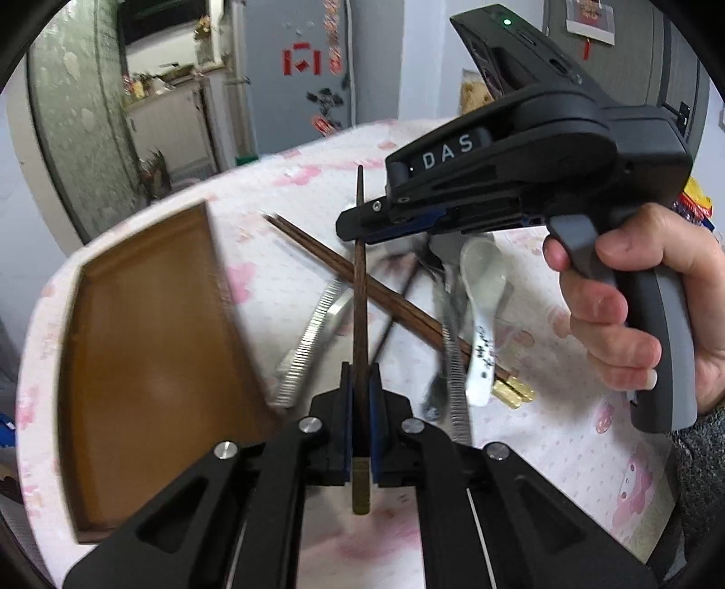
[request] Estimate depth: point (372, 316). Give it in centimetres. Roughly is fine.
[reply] Around 19 centimetres
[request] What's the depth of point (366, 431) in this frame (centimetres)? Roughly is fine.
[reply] Around 10 centimetres
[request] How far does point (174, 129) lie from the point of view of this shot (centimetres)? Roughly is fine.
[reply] Around 141 centimetres
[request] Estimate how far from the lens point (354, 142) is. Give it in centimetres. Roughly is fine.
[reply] Around 40 centimetres
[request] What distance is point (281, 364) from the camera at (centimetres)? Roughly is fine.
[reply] Around 16 centimetres
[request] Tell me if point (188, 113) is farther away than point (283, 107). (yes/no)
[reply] Yes
